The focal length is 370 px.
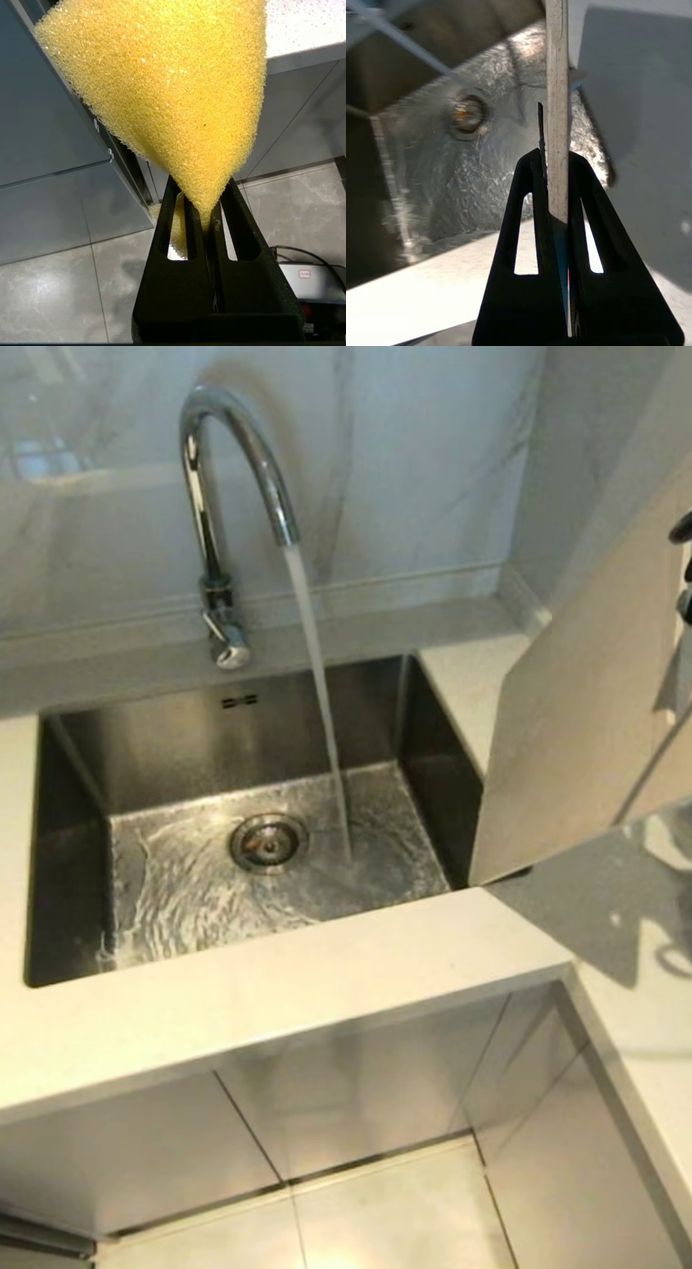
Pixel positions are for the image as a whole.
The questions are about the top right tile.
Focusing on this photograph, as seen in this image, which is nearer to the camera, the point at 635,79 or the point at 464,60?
the point at 635,79

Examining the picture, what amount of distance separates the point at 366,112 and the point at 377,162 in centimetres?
11.5

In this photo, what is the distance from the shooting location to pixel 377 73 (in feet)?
2.363

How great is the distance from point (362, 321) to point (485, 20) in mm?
544

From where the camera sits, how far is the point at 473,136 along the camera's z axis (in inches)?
30.50

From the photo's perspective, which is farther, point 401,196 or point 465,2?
point 401,196

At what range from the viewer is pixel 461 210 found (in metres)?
0.758

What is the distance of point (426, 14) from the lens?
0.626m

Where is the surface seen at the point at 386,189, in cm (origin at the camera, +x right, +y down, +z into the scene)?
(-30.3, 3.8, 84.3)

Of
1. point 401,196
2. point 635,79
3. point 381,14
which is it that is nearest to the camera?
point 635,79

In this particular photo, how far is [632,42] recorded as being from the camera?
480 mm

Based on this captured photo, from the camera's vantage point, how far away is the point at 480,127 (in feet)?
2.530

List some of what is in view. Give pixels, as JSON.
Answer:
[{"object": "board", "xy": [557, 82]}]

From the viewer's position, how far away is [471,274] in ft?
1.575

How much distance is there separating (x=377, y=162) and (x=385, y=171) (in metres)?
0.031

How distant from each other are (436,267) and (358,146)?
1.482 ft

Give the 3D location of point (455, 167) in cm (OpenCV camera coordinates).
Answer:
(-13.5, -1.2, 78.3)

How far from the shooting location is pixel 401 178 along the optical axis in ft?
2.729
